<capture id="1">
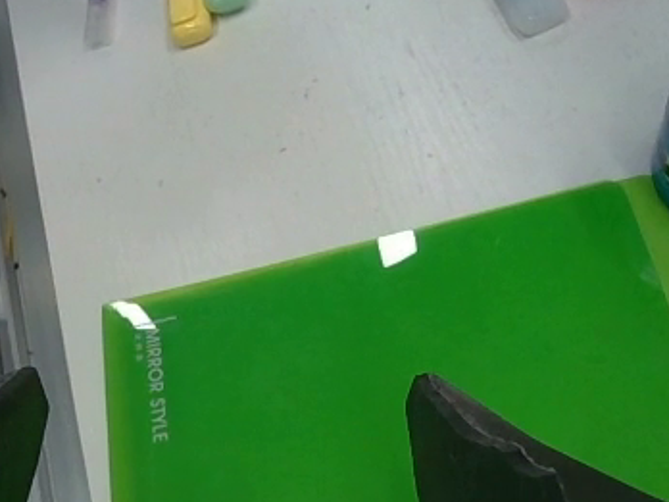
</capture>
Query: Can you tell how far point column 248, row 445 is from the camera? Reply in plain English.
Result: Looks like 0.311 metres.
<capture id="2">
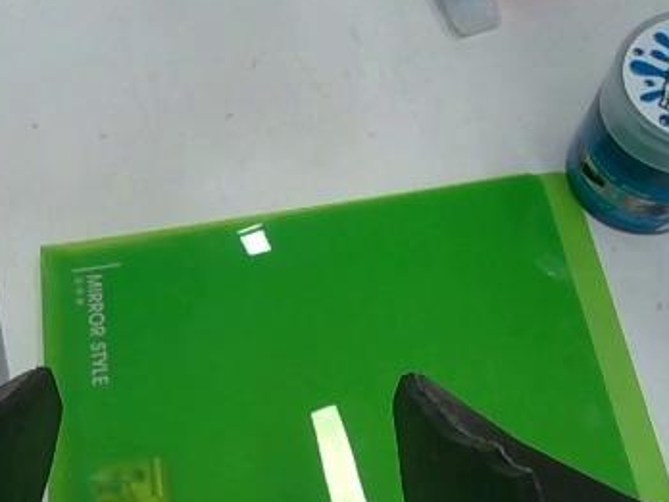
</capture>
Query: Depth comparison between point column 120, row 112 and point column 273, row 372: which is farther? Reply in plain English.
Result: Point column 120, row 112 is the more distant one.
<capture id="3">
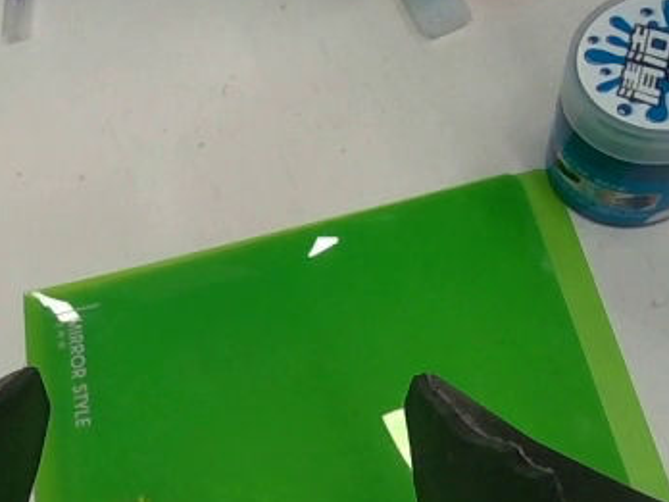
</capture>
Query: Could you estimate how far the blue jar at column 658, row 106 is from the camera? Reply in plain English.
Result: The camera is 0.272 metres from the blue jar at column 658, row 106.
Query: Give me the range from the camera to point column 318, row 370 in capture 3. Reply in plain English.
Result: Roughly 0.320 metres.
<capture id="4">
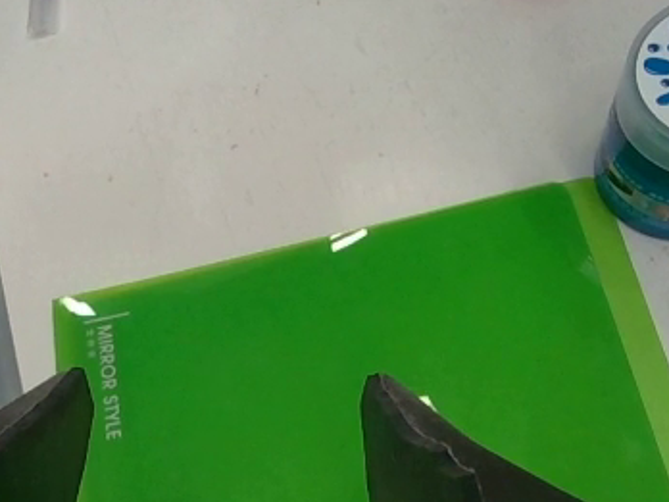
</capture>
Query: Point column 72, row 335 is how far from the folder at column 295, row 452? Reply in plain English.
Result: Around 0.120 metres.
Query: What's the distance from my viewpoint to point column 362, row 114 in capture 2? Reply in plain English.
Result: Depth: 0.381 metres.
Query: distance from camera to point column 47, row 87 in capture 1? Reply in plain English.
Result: 0.434 metres, roughly.
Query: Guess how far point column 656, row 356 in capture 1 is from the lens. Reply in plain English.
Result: About 0.294 metres.
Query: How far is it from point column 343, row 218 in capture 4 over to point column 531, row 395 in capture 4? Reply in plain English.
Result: Around 0.112 metres, point to point.
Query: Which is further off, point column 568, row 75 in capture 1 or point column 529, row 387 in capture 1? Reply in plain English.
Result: Point column 568, row 75 in capture 1 is further.
